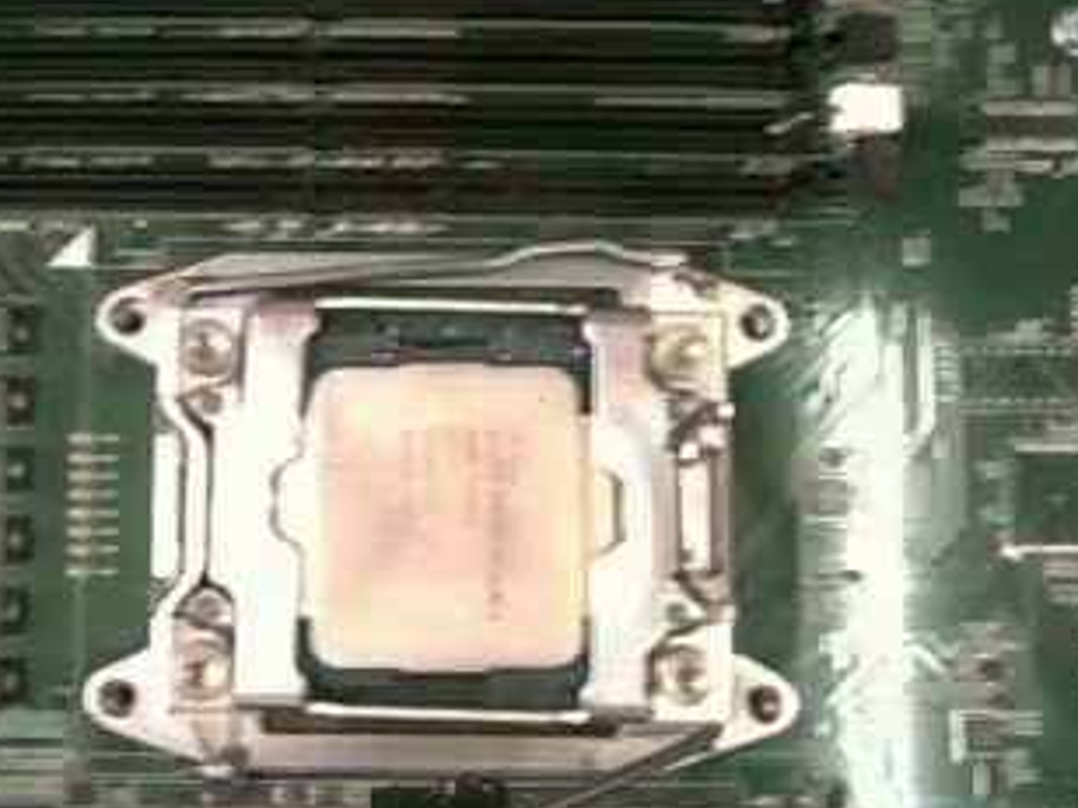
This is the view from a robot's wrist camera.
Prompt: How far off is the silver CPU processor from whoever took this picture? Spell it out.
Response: One hundred ninety-eight millimetres.

